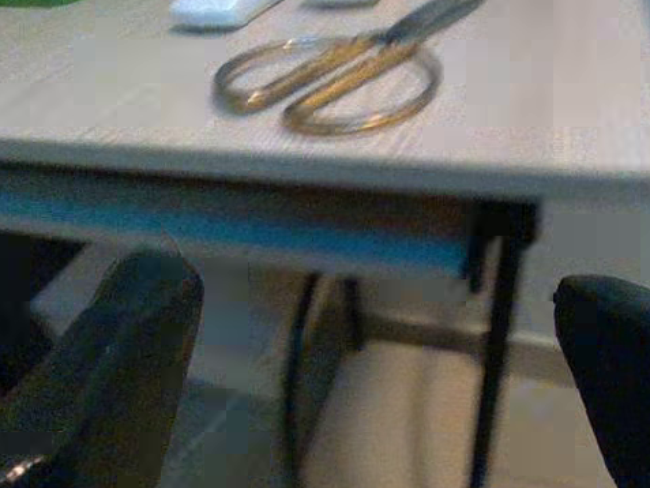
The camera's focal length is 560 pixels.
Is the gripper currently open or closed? It is open.
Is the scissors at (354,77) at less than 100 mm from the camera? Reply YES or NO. NO
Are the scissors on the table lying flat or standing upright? Lying flat.
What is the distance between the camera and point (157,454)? Approx. 79 mm
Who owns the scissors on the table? The photo cannot show that.
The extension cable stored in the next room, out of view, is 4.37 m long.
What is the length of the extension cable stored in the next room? 4.37 m.
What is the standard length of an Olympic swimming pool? An Olympic swimming pool is 50 metres long.
